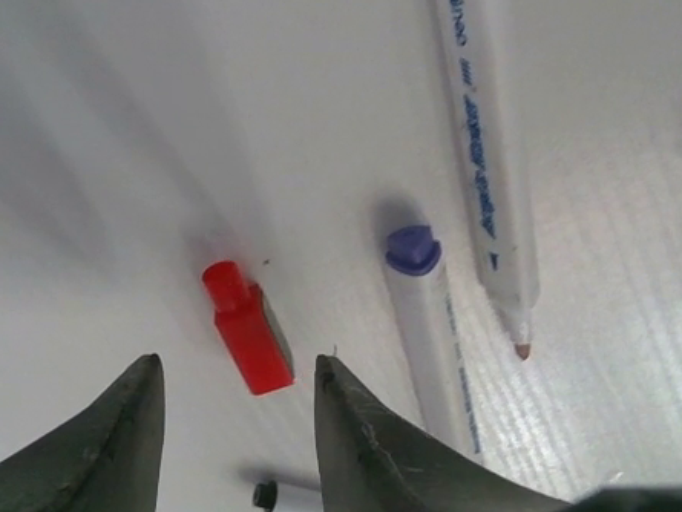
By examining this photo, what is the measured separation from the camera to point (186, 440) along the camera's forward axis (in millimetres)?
180

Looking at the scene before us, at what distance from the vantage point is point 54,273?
0.149 metres

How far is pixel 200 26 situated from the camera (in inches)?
5.01

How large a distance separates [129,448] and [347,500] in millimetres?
33

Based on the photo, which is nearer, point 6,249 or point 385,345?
point 6,249

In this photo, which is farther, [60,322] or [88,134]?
[60,322]

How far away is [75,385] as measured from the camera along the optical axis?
16.6cm

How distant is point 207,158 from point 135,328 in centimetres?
4.9

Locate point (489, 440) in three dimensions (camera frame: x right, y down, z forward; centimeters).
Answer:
(4.2, 5.3, 19.5)

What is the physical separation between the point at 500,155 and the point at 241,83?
0.178 feet

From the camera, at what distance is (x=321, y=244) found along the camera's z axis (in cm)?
15.5

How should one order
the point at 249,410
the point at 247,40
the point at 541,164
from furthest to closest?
the point at 249,410
the point at 541,164
the point at 247,40

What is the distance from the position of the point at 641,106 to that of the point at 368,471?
10.6cm

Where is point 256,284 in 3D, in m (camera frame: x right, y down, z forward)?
(-0.021, 0.007, 0.157)

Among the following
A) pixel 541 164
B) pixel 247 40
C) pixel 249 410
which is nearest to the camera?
pixel 247 40

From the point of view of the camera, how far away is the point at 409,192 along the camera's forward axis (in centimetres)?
15.2

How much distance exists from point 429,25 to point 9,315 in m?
0.116

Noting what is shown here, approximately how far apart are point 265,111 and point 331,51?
18 mm

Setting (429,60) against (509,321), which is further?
(509,321)

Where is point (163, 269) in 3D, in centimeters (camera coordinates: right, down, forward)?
(-4.2, 0.3, 15.2)

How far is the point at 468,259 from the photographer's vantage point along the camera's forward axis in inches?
6.42

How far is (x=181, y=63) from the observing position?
0.427ft

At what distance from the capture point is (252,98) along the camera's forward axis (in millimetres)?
136
